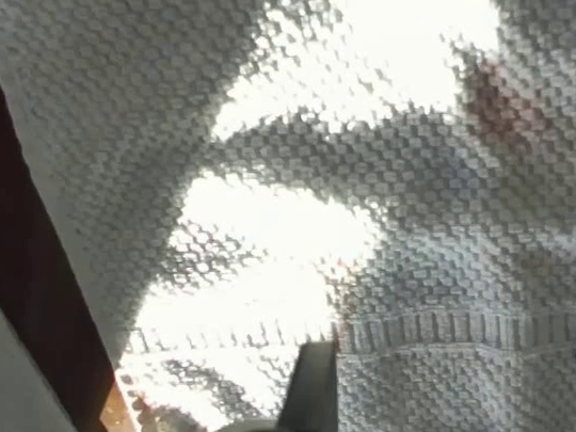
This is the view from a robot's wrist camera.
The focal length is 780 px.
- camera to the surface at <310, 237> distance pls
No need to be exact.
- approximately 264 mm
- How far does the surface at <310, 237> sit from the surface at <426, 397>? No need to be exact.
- approximately 78 mm
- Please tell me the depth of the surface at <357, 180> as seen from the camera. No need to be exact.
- approximately 250 mm
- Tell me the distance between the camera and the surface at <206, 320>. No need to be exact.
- approximately 293 mm
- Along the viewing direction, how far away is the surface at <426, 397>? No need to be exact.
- approximately 286 mm
